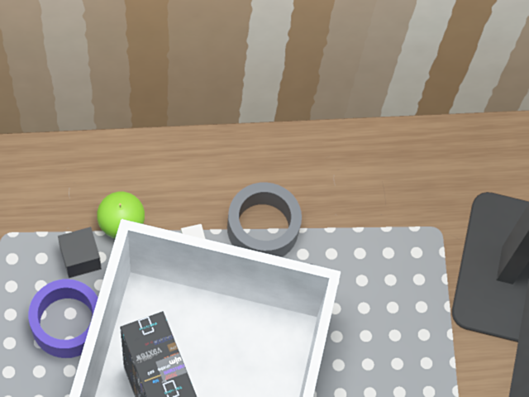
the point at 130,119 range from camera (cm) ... 246
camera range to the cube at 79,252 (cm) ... 199
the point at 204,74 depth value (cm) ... 233
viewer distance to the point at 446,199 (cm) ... 211
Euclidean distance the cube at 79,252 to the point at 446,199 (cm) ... 55
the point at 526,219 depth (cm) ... 192
